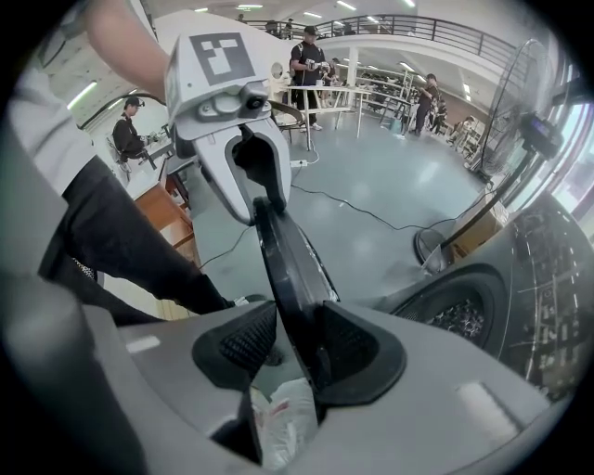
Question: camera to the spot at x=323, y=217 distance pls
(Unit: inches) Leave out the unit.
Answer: 41.7

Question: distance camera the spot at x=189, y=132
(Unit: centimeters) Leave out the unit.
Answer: 8.7

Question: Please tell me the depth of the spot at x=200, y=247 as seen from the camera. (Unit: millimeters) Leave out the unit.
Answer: 900

